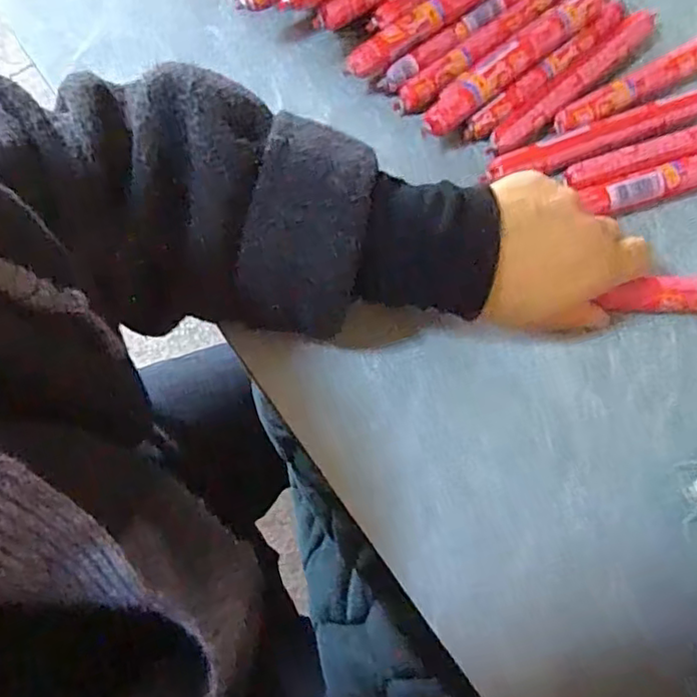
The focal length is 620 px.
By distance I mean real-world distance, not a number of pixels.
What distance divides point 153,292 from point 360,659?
272mm

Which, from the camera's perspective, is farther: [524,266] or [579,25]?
[579,25]

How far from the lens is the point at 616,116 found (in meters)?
0.41

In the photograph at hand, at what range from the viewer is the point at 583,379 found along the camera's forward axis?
362 mm

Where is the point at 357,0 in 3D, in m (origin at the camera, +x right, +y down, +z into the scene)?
(0.005, -0.230, 0.418)

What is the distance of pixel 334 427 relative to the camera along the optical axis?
1.183 ft

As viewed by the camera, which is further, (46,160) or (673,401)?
(673,401)

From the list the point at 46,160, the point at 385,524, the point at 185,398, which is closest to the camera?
the point at 46,160

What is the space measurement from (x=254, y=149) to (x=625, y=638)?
0.967 feet

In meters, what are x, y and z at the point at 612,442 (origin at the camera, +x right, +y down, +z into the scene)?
(0.146, 0.052, 0.349)

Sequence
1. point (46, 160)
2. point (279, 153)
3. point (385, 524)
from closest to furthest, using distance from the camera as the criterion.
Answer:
point (46, 160)
point (279, 153)
point (385, 524)

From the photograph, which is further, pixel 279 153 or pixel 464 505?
pixel 464 505

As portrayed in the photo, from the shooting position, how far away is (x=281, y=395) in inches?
14.37

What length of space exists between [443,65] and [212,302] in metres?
0.23

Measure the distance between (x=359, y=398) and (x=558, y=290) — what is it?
0.408 feet

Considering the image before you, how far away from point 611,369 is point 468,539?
0.13 metres

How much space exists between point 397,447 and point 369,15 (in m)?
0.29

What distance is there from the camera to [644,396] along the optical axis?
358mm

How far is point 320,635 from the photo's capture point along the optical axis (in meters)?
0.42

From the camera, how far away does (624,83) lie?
419 mm

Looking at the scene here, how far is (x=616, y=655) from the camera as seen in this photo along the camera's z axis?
299 millimetres

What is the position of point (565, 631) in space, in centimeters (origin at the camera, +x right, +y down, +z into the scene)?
(10.8, 14.2, 31.0)

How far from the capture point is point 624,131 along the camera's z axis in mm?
406
